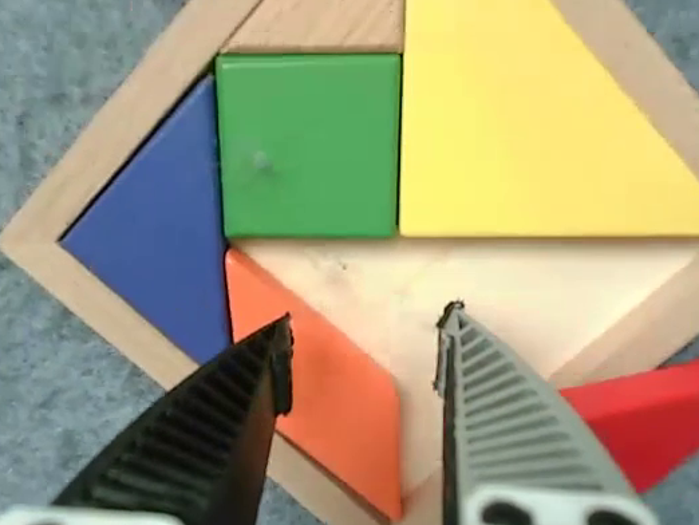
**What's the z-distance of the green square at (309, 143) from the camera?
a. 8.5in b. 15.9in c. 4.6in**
c

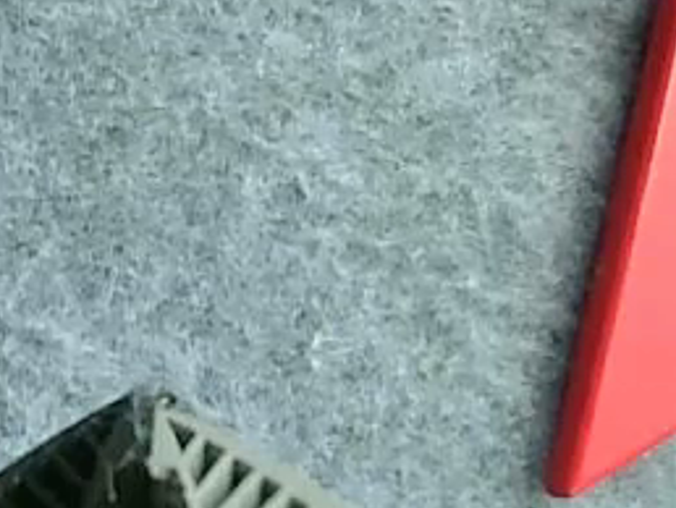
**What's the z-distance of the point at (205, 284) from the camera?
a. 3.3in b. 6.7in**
b

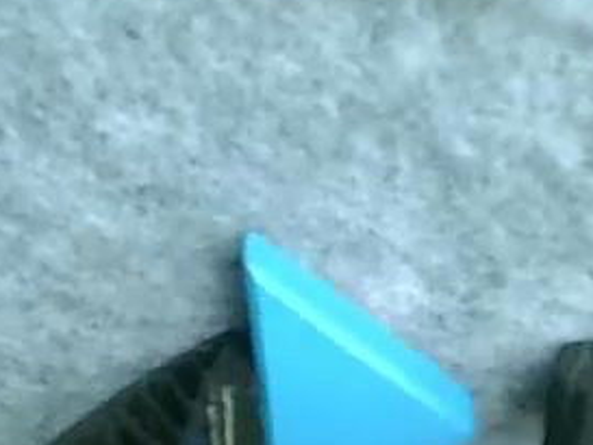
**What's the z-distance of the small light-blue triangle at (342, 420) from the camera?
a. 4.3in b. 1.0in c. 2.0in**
a

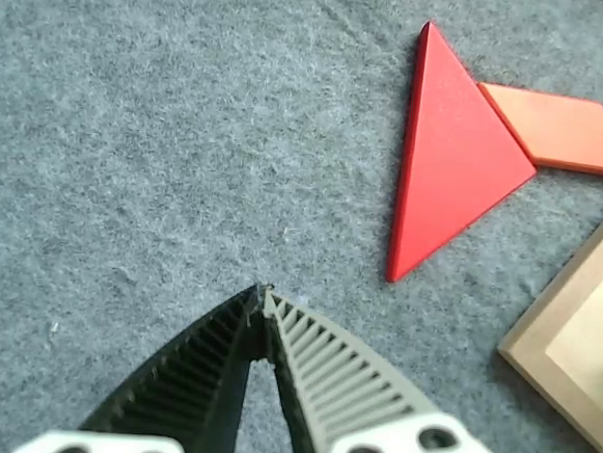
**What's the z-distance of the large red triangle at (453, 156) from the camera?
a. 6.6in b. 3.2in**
a

